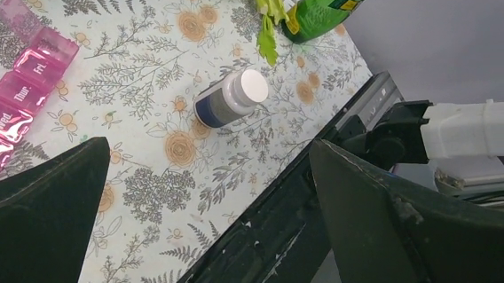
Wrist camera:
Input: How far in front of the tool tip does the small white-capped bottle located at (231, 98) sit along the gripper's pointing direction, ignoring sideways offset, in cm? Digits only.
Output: 16.6
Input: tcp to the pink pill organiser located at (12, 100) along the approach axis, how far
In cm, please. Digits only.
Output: 10.8
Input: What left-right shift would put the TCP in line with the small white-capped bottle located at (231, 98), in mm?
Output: 20 right
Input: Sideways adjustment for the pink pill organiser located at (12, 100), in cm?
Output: 17.0 left
